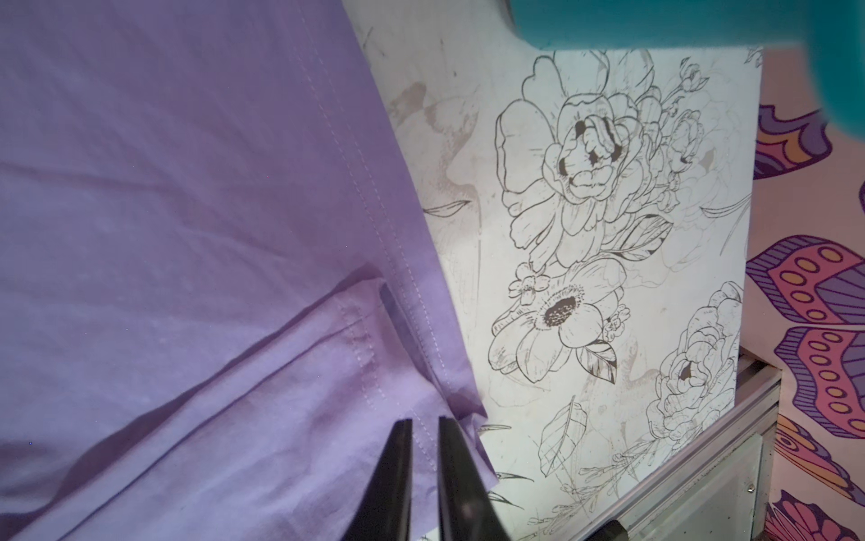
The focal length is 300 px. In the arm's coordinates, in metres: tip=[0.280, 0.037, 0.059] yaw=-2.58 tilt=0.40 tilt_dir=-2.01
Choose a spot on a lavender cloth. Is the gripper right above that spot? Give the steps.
Lavender cloth: at (208, 192)
Spot straight below the gripper: (391, 353)
Gap right in the picture ≈ -0.062 m
Gap up in the picture ≈ 0.069 m
Picture right, in the arm's axes = (cos(yaw), sin(yaw)) = (cos(-2.58), sin(-2.58)) = (-0.846, -0.533)
Picture up, in the arm's axes = (-sin(yaw), cos(yaw)) = (0.533, -0.846)
Move = gap right * picture right + gap up * picture up = -0.062 * (-0.846, -0.533) + 0.069 * (0.533, -0.846) = (0.089, -0.025) m
Target = tip + move = (0.280, 0.037) + (0.089, -0.025) = (0.369, 0.012) m
Length of the move = sqrt(0.089^2 + (-0.025)^2) = 0.092 m
Lined up (within 0.02 m)? 0.092 >= 0.02, so no
